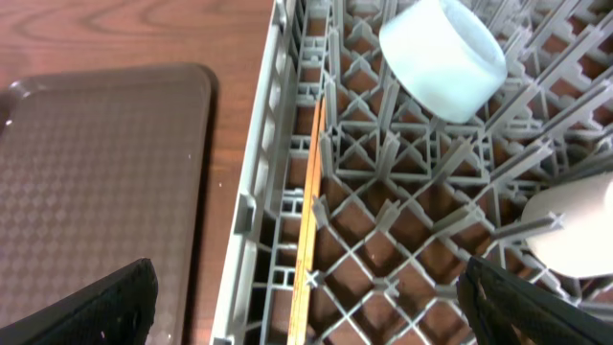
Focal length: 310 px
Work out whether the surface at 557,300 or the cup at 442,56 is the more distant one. the cup at 442,56
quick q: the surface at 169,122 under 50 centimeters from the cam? yes
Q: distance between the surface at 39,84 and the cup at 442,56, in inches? 19.5 inches
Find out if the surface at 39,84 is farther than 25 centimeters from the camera yes
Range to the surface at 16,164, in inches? 14.9 inches
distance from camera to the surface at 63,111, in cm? 39.9 centimeters
